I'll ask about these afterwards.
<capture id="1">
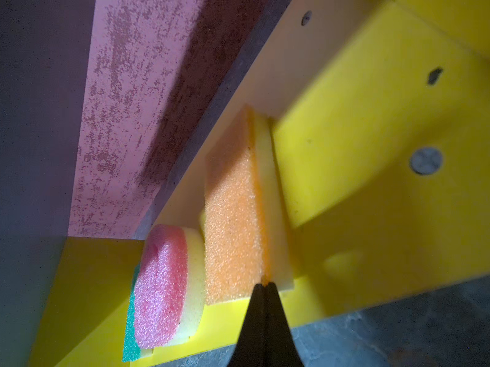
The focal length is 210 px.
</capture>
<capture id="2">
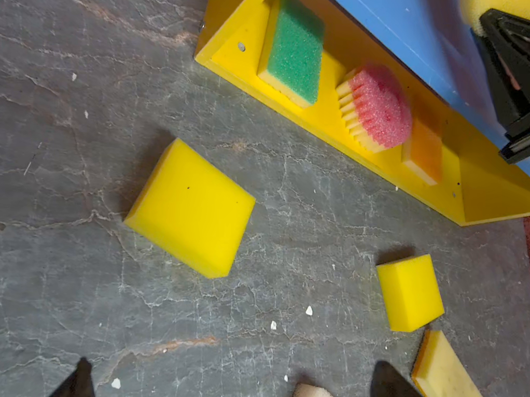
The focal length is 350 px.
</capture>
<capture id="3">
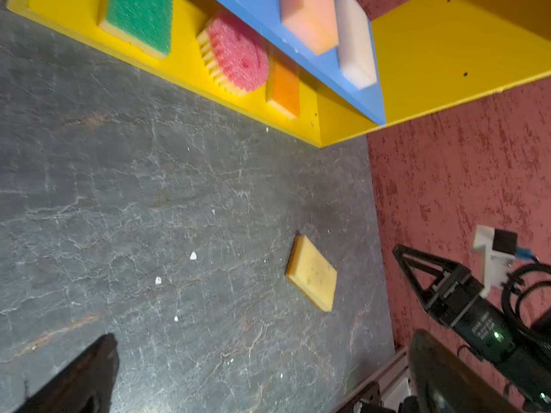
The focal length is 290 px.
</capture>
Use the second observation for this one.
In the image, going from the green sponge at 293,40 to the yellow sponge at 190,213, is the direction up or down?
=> down
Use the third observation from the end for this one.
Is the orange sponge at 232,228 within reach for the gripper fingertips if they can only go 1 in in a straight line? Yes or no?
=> no
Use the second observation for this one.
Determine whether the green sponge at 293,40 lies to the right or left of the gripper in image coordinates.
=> right
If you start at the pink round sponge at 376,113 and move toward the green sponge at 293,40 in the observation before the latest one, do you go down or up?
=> up
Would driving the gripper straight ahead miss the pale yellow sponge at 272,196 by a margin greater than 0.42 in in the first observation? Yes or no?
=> yes
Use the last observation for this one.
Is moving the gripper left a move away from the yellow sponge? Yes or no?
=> yes
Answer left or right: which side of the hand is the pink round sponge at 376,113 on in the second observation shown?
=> right
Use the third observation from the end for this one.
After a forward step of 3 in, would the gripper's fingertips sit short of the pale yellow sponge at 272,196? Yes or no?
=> no
